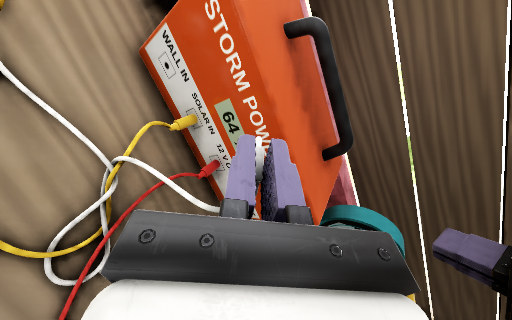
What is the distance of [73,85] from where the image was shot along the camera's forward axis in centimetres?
18.8

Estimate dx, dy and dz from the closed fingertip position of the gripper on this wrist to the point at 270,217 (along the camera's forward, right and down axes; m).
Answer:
(-0.040, 0.005, 0.029)

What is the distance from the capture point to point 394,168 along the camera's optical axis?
0.48 meters

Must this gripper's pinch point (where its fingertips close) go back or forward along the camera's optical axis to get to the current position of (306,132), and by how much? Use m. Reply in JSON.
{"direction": "forward", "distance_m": 0.090}

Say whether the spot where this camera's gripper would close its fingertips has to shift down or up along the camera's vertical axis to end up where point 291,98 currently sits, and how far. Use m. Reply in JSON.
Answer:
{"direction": "up", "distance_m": 0.064}

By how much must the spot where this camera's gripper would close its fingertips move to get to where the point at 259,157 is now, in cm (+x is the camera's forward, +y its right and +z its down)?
(0.5, 0.1, -0.1)

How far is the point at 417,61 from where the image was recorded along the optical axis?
1.201 ft

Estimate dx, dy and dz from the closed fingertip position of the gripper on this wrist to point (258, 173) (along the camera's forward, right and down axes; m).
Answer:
(0.000, 0.000, 0.011)

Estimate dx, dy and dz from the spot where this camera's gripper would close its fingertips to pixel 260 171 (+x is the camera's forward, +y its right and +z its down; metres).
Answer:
(0.001, 0.002, 0.009)

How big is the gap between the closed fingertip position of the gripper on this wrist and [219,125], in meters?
0.11

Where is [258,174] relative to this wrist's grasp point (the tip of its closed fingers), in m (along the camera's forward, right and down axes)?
(0.000, 0.000, 0.011)

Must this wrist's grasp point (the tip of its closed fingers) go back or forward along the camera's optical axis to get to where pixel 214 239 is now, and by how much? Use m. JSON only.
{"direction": "back", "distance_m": 0.072}

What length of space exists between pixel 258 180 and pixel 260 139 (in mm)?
33

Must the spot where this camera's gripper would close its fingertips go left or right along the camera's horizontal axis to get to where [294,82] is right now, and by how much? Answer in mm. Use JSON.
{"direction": "right", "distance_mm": 42}

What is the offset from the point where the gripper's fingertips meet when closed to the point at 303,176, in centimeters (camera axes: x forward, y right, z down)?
(7.1, 5.0, 1.9)

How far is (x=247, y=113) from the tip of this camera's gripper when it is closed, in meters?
0.08

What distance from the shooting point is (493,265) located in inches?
7.67

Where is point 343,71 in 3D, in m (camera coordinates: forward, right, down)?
(0.437, 0.204, -0.206)
